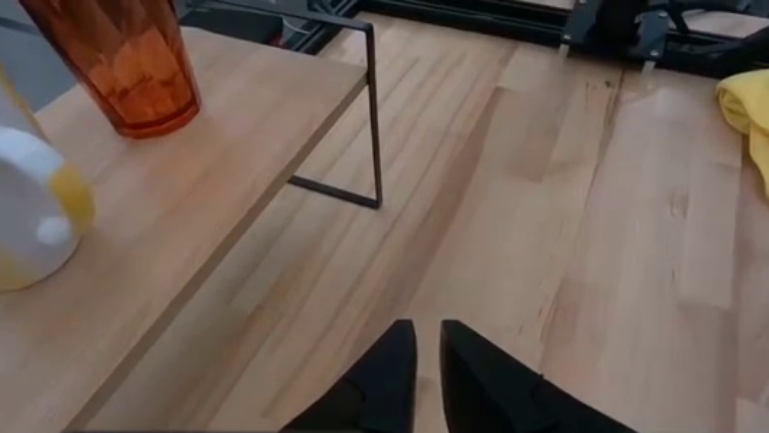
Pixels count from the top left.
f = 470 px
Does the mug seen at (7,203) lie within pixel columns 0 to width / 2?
yes
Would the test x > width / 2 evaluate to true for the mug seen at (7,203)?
no
